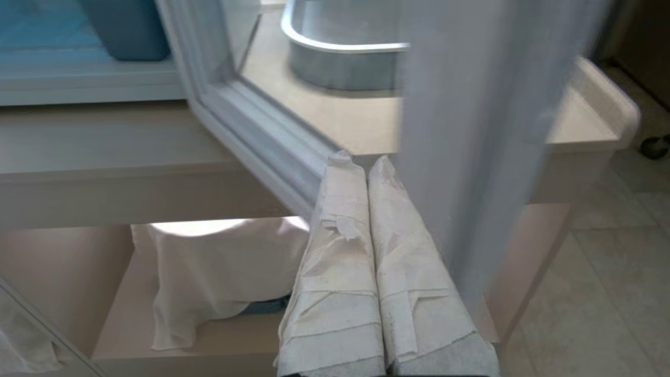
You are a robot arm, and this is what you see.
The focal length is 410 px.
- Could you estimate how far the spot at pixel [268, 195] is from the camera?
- 48.9 centimeters from the camera.
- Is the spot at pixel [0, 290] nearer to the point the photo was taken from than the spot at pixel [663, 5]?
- yes
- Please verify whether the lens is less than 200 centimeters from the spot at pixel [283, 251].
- yes
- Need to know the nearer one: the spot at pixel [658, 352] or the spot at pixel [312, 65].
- The spot at pixel [312, 65] is closer.
